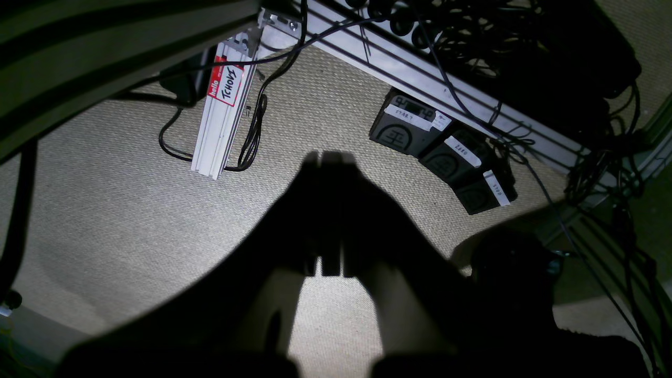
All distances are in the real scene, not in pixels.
A straight line from the point at (x=650, y=224) to the point at (x=281, y=103) would be 793 millimeters long.
Relative to the camera, the point at (x=189, y=173) sits at a depth of 706 millimeters.
In camera coordinates, the point at (x=369, y=123) has a depth of 610 millimeters.
The difference in camera distance, the point at (x=650, y=224) minus the point at (x=295, y=41), is 108 millimeters.
